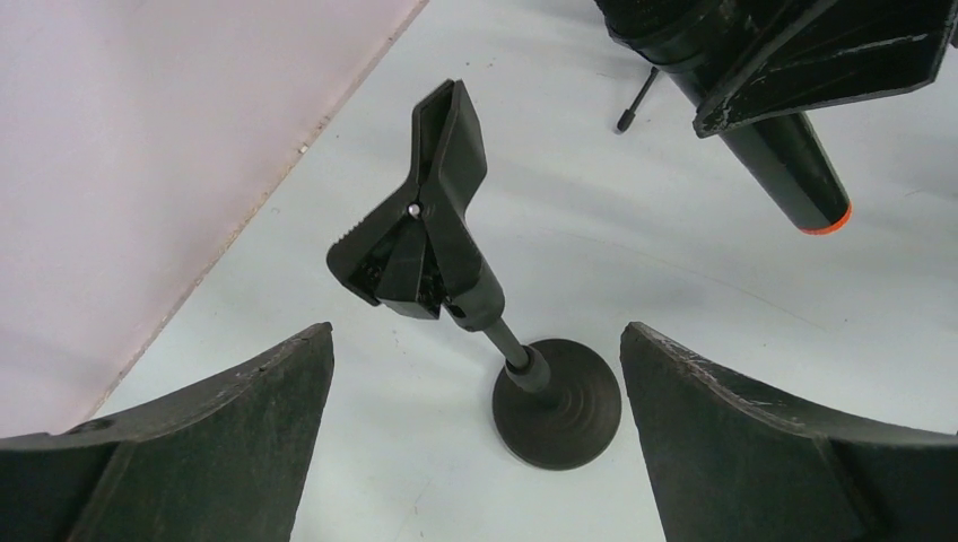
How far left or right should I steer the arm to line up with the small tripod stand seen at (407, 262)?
left: 0.8 inches
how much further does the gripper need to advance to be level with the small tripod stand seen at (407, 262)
0.6 inches
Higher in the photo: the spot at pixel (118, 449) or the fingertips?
the fingertips
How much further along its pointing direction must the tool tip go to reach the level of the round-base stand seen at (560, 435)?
2.8 inches
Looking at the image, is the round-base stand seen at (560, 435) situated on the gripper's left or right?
right
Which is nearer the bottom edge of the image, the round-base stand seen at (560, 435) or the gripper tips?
the round-base stand seen at (560, 435)
